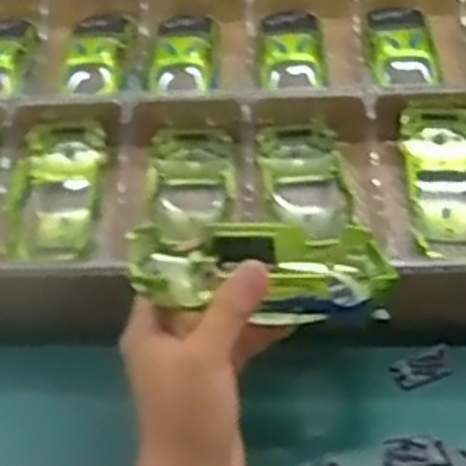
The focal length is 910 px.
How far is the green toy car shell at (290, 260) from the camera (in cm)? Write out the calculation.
Opposite edges: (128, 269), (398, 277)
Real size ≈ 13.7 cm
Size in pixels = √((398 - 128)² + (277 - 269)²) = 270 px
Depth = focal length × real size / size in pixels = 910 × 13.7 / 270 = 46.2 cm
